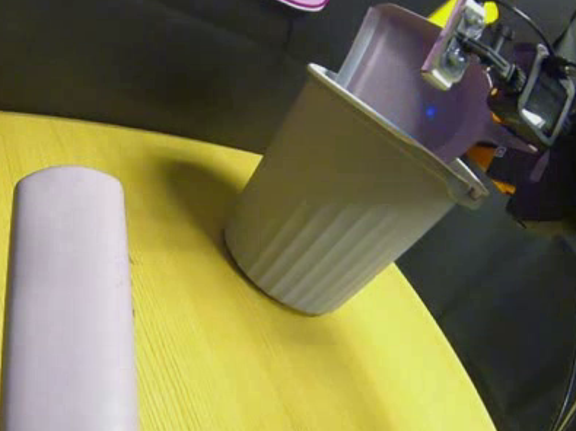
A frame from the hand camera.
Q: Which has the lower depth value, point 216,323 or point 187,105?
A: Point 216,323
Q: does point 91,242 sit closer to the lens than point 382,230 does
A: Yes
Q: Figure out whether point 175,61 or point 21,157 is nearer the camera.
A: Point 21,157
